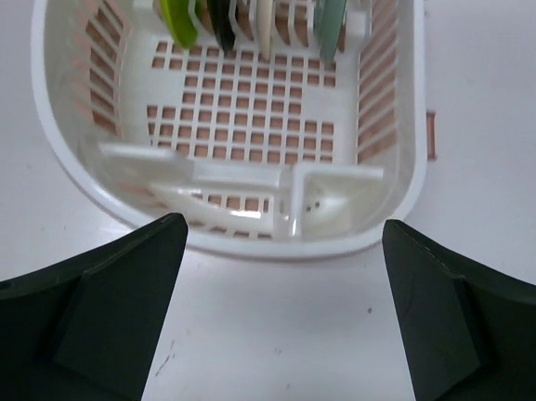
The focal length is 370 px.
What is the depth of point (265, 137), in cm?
44.9
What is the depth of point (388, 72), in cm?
37.2
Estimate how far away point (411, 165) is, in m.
0.309
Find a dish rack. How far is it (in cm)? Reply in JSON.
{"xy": [285, 156], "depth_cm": 45.2}
